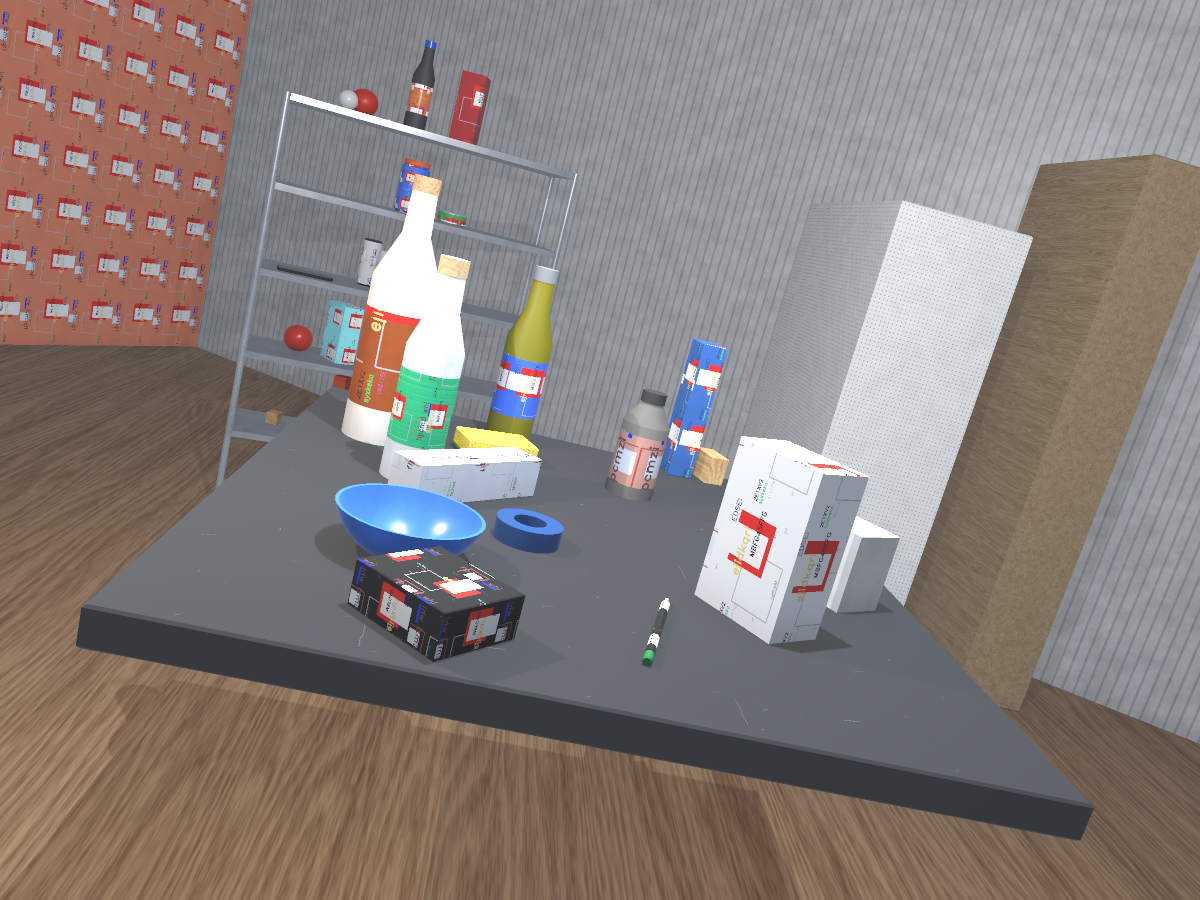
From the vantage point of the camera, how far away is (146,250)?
4.260 metres

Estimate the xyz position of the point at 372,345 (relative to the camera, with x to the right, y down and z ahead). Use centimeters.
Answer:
(-25.2, -11.6, 105.9)

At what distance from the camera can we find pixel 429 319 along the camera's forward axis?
945mm

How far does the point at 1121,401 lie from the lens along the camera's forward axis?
8.518 ft

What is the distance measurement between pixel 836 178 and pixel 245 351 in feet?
6.579

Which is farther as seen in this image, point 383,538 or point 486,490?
point 486,490

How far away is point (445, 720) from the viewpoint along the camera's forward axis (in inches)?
77.28

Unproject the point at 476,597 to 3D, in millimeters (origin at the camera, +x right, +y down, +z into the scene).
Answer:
(-84, 101, 651)

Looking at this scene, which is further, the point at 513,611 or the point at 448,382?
the point at 448,382

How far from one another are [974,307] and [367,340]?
6.581ft

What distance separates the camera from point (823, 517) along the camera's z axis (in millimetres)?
787

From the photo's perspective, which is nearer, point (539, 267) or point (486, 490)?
point (486, 490)

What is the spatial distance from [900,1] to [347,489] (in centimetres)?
302.0

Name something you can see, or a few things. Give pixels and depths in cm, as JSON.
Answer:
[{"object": "pen", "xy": [656, 633], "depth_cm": 74.3}]

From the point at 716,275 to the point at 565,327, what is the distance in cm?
65.0

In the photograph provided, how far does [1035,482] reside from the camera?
2636mm

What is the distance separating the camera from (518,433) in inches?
48.33

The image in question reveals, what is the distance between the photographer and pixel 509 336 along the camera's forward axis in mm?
1211
